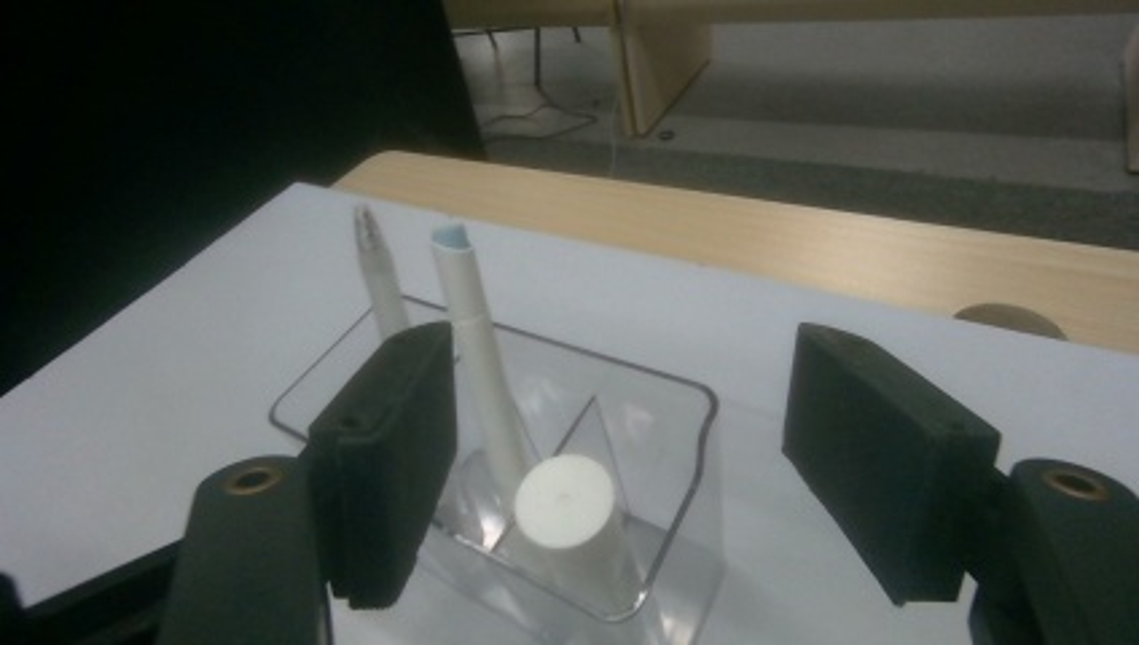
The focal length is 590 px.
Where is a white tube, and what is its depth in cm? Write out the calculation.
Location: (568, 514)
Opposite edges: (541, 548), (621, 524)
Span in the image = sqrt((621 - 541)^2 + (548 - 524)^2) = 84 px
Actual span ≈ 2.2 cm
Distance from the camera = focal length * actual span / span in the image = 590 * 2.2 / 84 = 15.5 cm
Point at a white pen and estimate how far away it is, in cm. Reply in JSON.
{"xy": [377, 267], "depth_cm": 19.9}
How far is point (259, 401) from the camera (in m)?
0.341
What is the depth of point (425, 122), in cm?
130.1
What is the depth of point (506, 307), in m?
0.353
